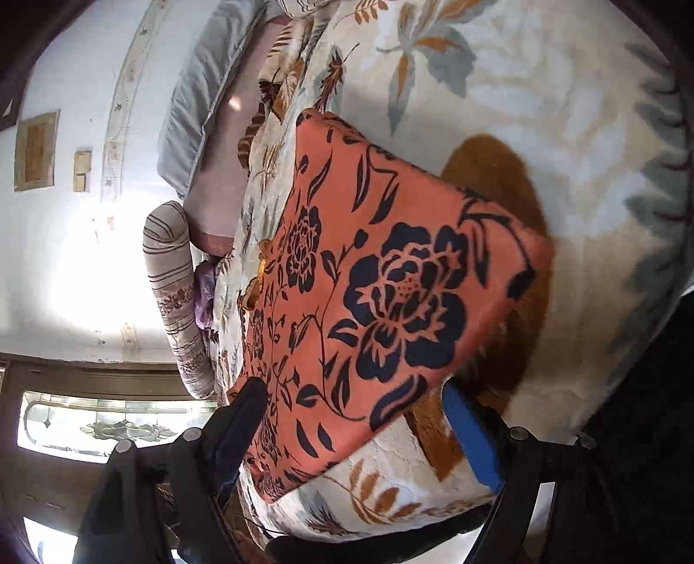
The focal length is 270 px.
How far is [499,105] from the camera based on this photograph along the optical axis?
0.08m

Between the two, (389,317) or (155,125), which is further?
(155,125)

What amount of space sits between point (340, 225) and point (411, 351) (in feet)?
0.29

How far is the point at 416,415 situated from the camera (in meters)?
0.13

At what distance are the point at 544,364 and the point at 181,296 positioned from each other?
0.84 metres

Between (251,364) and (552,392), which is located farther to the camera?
(251,364)

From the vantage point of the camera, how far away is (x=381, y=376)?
0.390 ft

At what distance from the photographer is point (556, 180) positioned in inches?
2.78

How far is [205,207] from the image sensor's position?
2.070 feet

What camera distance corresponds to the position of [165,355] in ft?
4.11

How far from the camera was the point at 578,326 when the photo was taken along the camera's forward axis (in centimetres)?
7.0

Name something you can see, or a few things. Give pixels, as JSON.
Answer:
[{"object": "blanket", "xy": [542, 109]}]

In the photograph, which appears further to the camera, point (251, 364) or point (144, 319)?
point (144, 319)

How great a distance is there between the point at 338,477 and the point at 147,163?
1083 millimetres

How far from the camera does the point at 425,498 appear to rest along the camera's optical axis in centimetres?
13.2

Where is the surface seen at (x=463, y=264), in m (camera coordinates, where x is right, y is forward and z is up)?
(0.039, 0.087, 0.014)

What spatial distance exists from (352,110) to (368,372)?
0.733 ft

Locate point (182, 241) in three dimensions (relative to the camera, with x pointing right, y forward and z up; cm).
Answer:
(-46.0, 60.6, 17.4)
